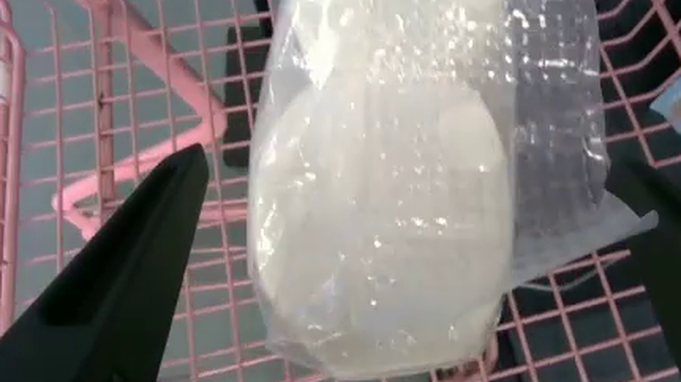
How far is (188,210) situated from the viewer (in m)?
0.117

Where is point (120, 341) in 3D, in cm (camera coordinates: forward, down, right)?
(8.5, 2.4, -3.5)

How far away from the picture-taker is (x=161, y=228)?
10.1cm

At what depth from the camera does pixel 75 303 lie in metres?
0.088

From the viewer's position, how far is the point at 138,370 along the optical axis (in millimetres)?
91

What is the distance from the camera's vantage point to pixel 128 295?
0.284 ft

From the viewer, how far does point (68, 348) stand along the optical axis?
0.076 metres

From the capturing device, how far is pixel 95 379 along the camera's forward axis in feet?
0.253

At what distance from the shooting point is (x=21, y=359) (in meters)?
0.075

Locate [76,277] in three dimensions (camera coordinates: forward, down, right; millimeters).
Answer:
(89, 14, -44)

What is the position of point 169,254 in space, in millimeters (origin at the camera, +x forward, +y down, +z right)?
(107, 13, -34)

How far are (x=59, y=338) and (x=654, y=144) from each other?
1.495ft

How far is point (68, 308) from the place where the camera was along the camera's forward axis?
0.086 metres
